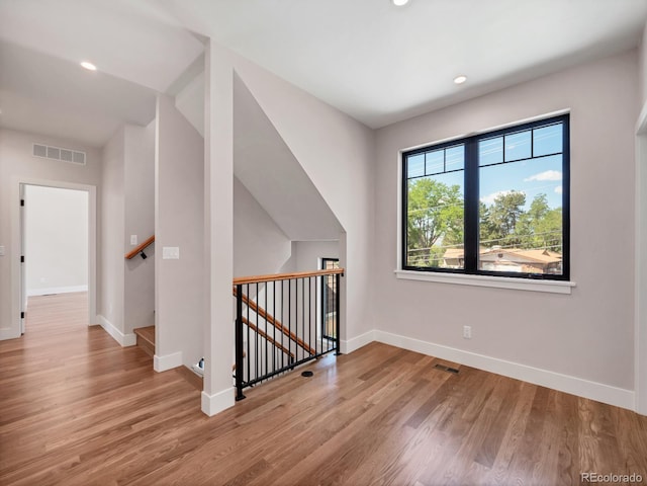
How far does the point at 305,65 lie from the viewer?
246cm

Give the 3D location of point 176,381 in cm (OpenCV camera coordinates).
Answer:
(-134, 126, 265)

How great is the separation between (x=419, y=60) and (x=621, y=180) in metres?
1.82

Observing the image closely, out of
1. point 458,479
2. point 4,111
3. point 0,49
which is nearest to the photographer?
point 458,479

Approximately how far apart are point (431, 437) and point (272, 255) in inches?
121

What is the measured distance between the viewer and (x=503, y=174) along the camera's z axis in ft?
9.40

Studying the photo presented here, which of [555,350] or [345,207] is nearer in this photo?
[555,350]

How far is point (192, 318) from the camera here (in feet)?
10.2

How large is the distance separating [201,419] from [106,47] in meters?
2.86

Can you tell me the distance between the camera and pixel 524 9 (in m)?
1.85

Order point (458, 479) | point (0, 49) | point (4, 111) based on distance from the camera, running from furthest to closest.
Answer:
point (4, 111), point (0, 49), point (458, 479)

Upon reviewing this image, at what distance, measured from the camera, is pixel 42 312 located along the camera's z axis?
5.18m

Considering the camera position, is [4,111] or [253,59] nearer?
[253,59]

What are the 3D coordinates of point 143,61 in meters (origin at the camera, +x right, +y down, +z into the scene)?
(-1.50, -1.51, 2.41)

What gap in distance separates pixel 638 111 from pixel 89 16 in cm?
391

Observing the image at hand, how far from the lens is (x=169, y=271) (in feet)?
9.58

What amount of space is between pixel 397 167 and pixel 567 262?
1.95 metres

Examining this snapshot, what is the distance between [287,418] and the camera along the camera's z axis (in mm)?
2092

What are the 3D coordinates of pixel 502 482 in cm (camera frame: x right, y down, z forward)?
(95, 127, 155)

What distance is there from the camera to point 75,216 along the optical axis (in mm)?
7617

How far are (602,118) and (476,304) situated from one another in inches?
73.1

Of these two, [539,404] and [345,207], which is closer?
[539,404]

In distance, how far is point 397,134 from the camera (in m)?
3.58
